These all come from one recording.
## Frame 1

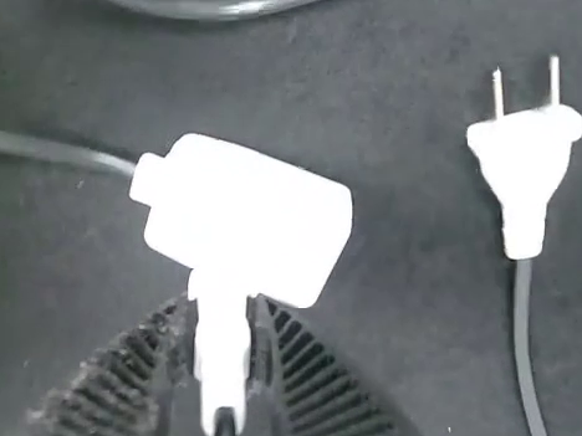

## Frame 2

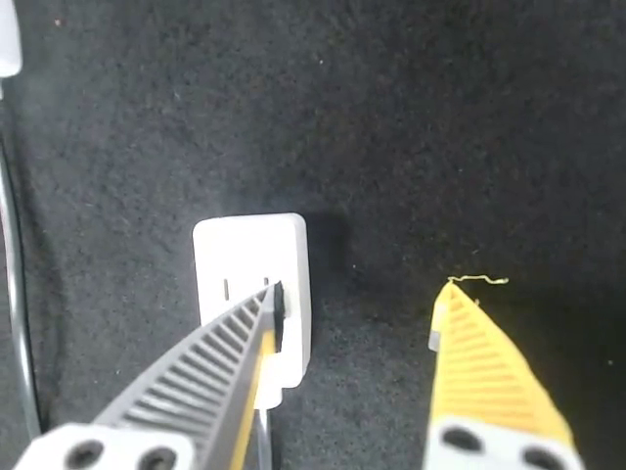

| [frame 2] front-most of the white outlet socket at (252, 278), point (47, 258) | the white outlet socket at (252, 278) |
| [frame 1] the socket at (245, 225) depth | 149 mm |
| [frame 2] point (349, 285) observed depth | 136 mm |
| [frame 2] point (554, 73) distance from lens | 119 mm |
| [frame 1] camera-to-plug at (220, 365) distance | 118 mm |
